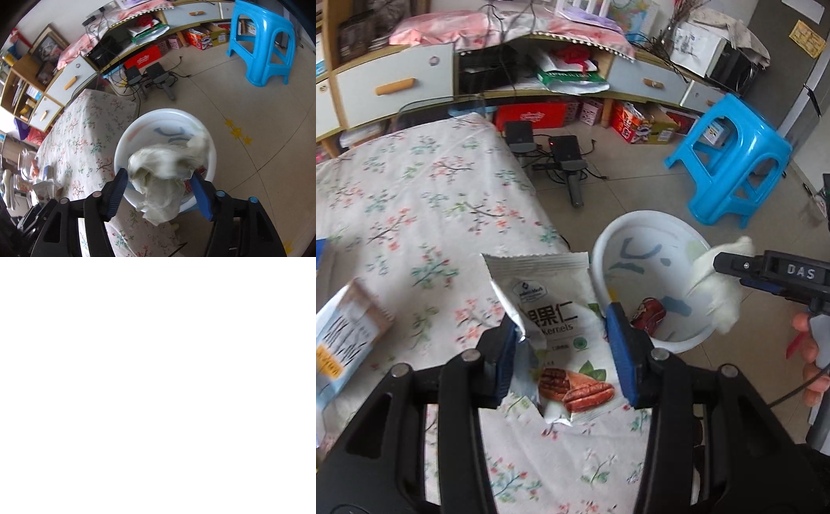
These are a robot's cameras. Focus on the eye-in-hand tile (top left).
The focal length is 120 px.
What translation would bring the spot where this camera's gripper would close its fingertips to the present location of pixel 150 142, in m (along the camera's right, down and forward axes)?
(-0.022, -0.026, 0.177)

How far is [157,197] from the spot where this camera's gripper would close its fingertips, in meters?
0.028

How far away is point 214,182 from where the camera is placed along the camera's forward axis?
1.369ft

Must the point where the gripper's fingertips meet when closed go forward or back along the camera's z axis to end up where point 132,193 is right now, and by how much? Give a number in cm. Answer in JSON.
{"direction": "forward", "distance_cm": 7.7}

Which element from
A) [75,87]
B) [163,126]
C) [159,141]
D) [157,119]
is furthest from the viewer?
[75,87]

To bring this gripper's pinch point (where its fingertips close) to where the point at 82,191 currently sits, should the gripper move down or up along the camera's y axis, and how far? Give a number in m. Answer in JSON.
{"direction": "down", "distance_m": 0.081}

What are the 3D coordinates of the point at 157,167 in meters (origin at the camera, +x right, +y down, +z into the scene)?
(-0.002, 0.027, 0.112)

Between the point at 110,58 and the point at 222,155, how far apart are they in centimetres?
82.1

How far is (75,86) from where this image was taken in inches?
24.74

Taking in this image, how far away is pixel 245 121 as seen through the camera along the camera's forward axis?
17.50 inches

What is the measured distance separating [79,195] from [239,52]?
93.8 cm

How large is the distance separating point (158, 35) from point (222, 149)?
73.5 cm

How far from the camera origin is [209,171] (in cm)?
16.0

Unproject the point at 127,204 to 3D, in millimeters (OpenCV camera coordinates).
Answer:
(-59, 122, 200)

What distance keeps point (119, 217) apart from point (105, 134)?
0.199 metres

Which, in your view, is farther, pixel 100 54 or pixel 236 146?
pixel 100 54

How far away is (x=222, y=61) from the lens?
1.950 ft

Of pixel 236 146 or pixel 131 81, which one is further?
pixel 131 81

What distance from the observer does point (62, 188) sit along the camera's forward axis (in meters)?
0.250

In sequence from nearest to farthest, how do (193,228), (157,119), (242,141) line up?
(157,119), (193,228), (242,141)

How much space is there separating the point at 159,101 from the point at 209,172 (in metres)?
0.543

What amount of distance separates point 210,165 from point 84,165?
0.259 m

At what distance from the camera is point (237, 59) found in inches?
22.20

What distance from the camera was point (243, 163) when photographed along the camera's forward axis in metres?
0.398

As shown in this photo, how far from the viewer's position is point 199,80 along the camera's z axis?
0.600 metres

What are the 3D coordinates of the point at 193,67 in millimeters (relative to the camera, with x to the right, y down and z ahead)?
(216, -446, 648)
